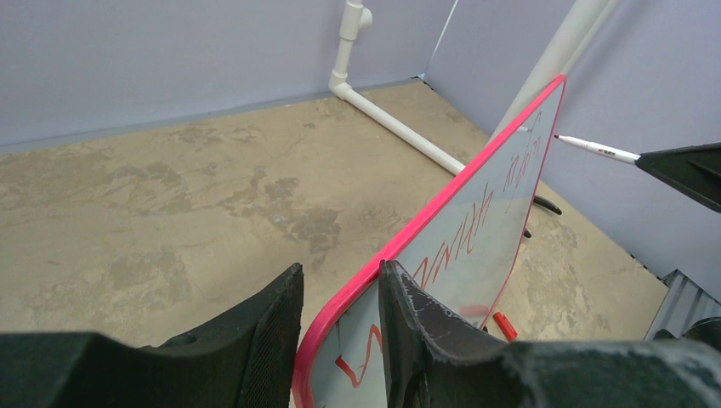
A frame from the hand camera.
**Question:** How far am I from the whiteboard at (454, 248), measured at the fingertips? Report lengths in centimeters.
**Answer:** 11

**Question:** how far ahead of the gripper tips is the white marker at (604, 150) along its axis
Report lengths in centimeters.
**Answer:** 20

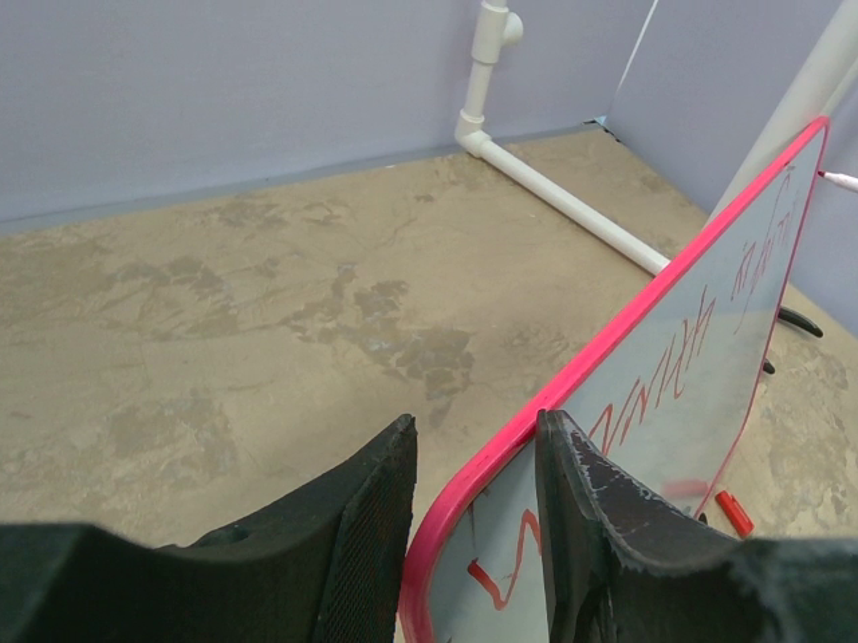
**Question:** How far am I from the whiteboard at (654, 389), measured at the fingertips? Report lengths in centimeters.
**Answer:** 12

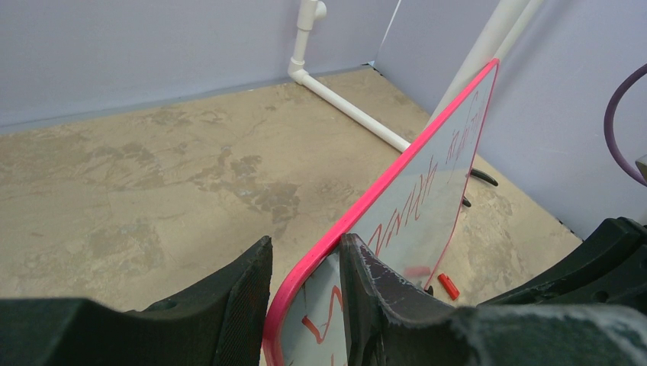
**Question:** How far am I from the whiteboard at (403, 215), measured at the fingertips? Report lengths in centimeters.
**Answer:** 10

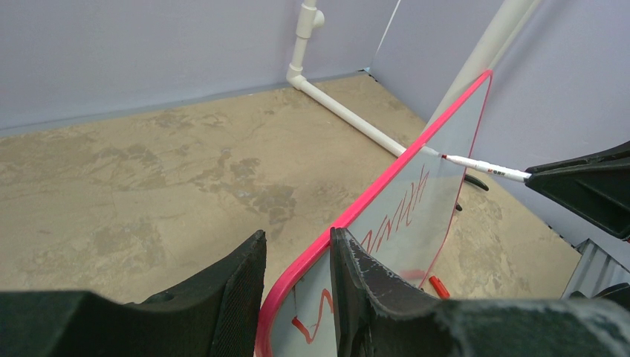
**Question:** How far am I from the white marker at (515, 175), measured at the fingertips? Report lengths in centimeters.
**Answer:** 24

